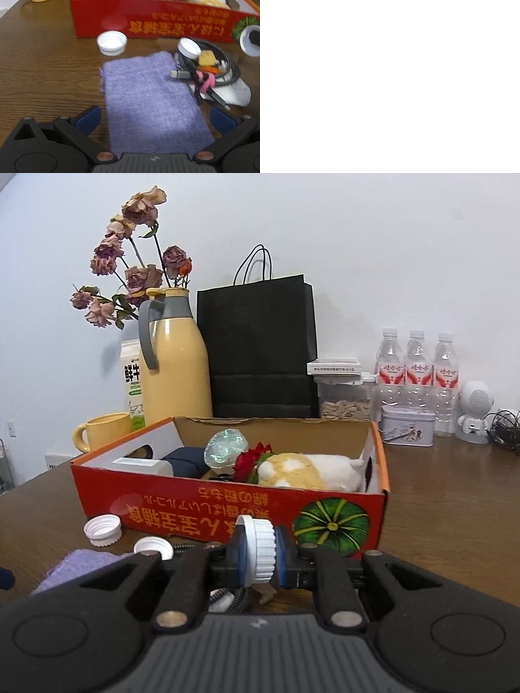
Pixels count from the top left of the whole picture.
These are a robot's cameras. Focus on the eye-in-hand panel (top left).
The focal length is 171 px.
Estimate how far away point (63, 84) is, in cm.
18.7
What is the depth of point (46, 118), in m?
0.151
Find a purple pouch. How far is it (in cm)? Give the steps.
Pixel: (152, 102)
Opposite edges: (106, 112), (196, 100)
Size in pixels = sqrt((196 - 106)^2 + (112 - 100)^2) = 91 px
True size: about 9.7 cm
Distance from the camera = focal length * true size / size in pixels = 171 * 9.7 / 91 = 18.2 cm
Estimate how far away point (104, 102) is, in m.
0.179
